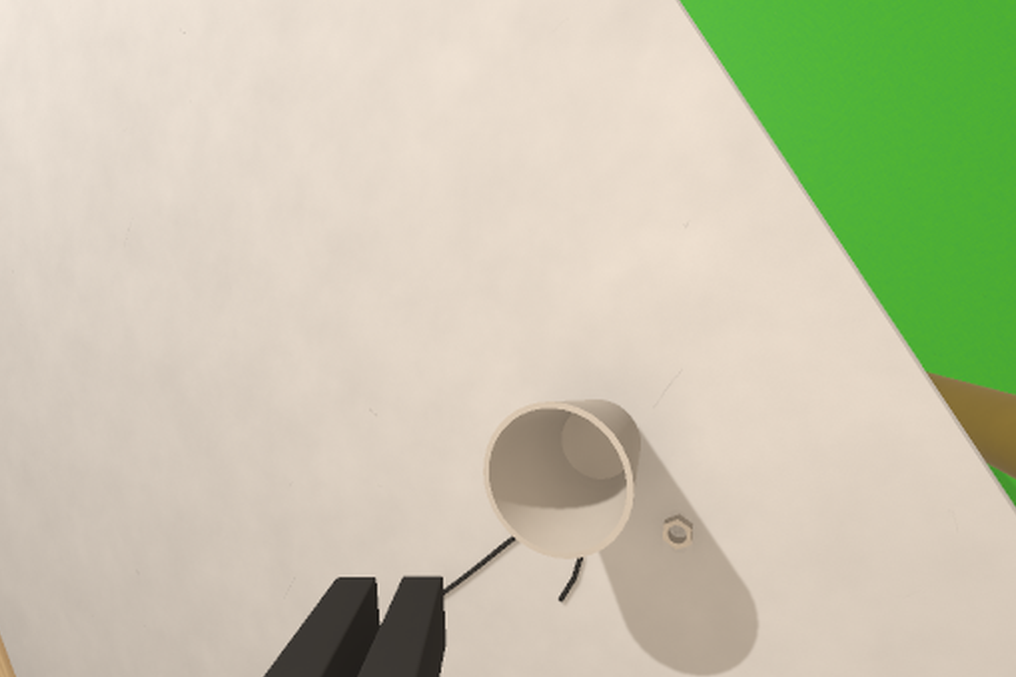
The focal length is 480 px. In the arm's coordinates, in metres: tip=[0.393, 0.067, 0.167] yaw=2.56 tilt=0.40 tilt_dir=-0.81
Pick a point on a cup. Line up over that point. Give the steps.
Cup: pixel (563, 476)
Going straight down, the gripper lands at: (599, 434)
Offset right in the image ≈ -0.018 m
Offset up in the image ≈ -0.024 m
Image right, in the arm's axes = (cos(yaw), sin(yaw)) = (cos(2.56), sin(2.56)) = (-0.836, 0.549)
Image up, in the arm's axes = (-sin(yaw), cos(yaw)) = (-0.549, -0.836)
Move = offset right × image right + offset up × image up = -0.018 × (-0.836, 0.549) + (-0.024) × (-0.549, -0.836) = (0.028, 0.010) m
Target = tip + move = (0.393, 0.067) + (0.028, 0.010) = (0.421, 0.077) m
Length of the move = √(0.028² + 0.010²) = 0.030 m
Already lined up (within 0.02 m)? 0.030 ≥ 0.02, so no
